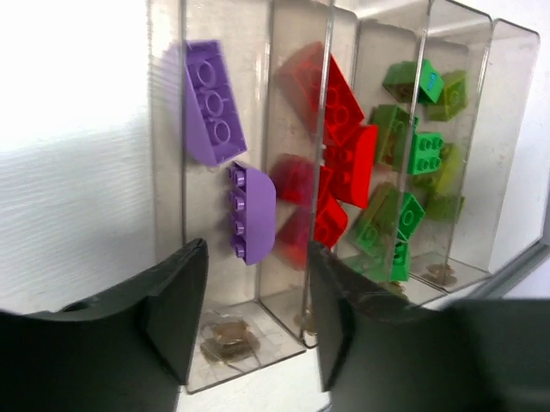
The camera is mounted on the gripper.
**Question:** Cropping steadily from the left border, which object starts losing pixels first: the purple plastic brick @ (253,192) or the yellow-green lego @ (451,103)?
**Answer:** the purple plastic brick

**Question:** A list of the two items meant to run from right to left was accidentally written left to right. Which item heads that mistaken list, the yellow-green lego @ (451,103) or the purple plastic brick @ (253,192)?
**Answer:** the purple plastic brick

